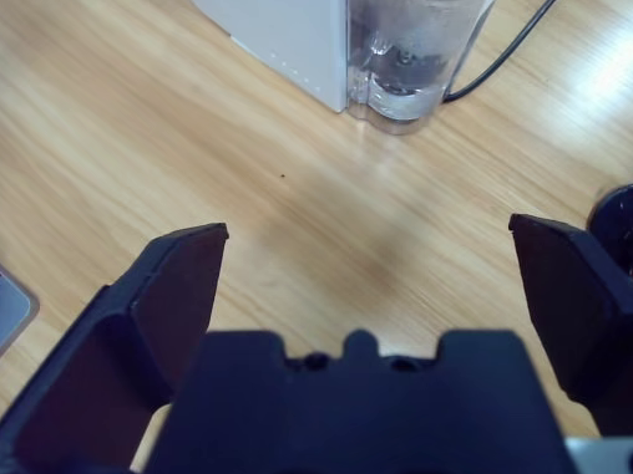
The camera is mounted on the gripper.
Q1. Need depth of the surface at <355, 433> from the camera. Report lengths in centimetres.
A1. 4.4 centimetres

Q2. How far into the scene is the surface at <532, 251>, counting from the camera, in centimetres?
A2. 10.1 centimetres

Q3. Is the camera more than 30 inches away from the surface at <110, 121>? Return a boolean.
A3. false

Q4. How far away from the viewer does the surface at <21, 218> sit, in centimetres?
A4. 32.5 centimetres

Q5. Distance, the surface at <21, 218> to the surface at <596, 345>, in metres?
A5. 0.392 metres

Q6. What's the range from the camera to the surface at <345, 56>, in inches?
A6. 10.3 inches

